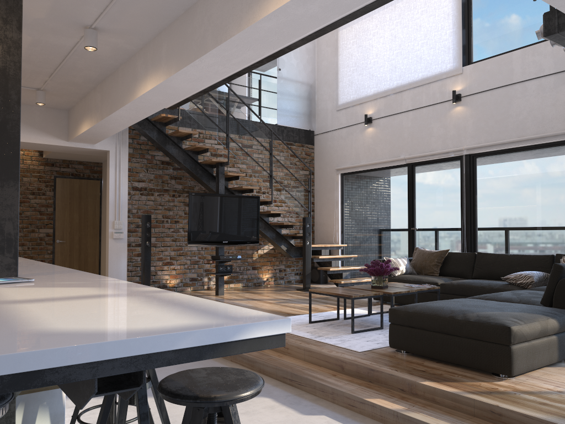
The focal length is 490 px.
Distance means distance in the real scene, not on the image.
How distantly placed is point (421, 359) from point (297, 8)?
8.37 feet

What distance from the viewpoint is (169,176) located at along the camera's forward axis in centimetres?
777

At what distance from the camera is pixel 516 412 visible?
253 cm

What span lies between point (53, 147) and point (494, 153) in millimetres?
6133

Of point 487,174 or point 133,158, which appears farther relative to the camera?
point 133,158

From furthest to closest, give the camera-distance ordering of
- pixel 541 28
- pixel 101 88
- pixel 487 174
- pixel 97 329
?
pixel 487 174 > pixel 101 88 > pixel 541 28 > pixel 97 329

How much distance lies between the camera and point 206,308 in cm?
136

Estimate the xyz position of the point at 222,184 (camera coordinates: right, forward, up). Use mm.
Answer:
(-909, 7426, 529)

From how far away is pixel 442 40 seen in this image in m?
7.24

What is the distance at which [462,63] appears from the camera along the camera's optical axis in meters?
6.97

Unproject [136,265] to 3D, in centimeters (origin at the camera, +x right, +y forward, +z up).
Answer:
(-222, 743, -70)

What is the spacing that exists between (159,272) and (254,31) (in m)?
5.22

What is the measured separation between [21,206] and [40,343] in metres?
8.15

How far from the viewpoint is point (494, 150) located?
260 inches

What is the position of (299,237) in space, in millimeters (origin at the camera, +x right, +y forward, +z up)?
(299, 8403, -302)

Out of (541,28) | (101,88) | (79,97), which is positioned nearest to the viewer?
(541,28)

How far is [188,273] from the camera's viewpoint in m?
7.93

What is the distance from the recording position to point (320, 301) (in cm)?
669

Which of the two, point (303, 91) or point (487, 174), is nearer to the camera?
point (487, 174)

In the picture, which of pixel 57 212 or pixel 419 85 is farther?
pixel 57 212

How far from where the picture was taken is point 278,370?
147 inches

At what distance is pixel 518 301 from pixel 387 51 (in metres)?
5.29

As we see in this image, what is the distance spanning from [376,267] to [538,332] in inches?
76.5
